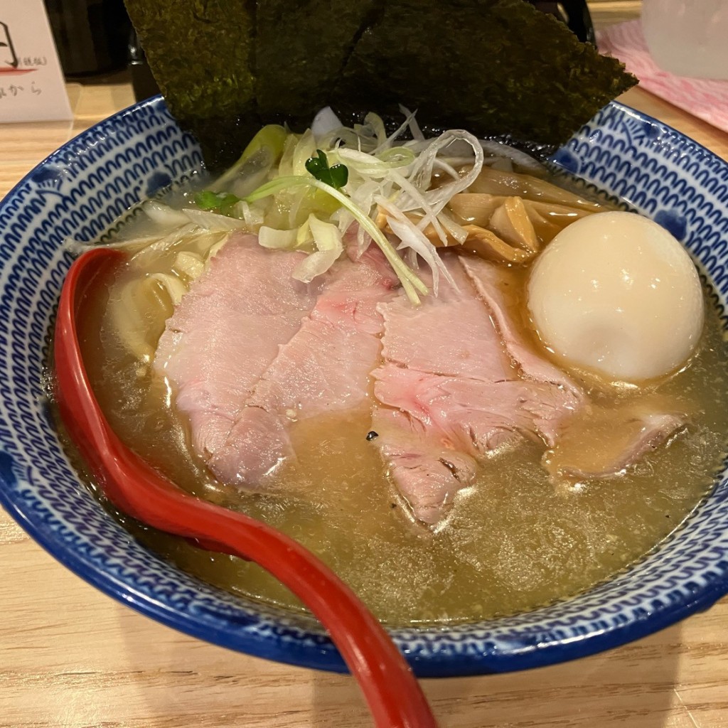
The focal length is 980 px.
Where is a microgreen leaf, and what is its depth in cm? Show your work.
Pixel: (216, 202)
Opposite edges: (194, 199), (239, 202)
Apparent size = sqrt((239 - 194)^2 + (202 - 199)^2) = 45 px
True size ≈ 1.4 cm
Distance = focal length * true size / apparent size = 980 * 1.4 / 45 = 30.5 cm
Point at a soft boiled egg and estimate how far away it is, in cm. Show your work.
Pixel: (616, 298)
Opposite edges: (542, 252), (695, 344)
Apparent size = sqrt((695 - 542)^2 + (344 - 252)^2) = 179 px
True size ≈ 5.0 cm
Distance = focal length * true size / apparent size = 980 * 5.0 / 179 = 27.4 cm
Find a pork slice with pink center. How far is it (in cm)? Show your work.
Pixel: (311, 370)
Opposite edges: (231, 482), (386, 266)
Apparent size = sqrt((386 - 231)^2 + (482 - 266)^2) = 266 px
True size ≈ 7.2 cm
Distance = focal length * true size / apparent size = 980 * 7.2 / 266 = 26.5 cm
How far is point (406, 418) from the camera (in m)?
0.261
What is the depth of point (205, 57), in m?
0.291
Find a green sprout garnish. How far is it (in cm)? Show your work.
Pixel: (327, 171)
Opposite edges: (307, 159), (345, 183)
Apparent size = sqrt((345 - 307)^2 + (183 - 159)^2) = 45 px
True size ≈ 1.4 cm
Distance = focal length * true size / apparent size = 980 * 1.4 / 45 = 30.5 cm
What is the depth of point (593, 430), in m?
0.264
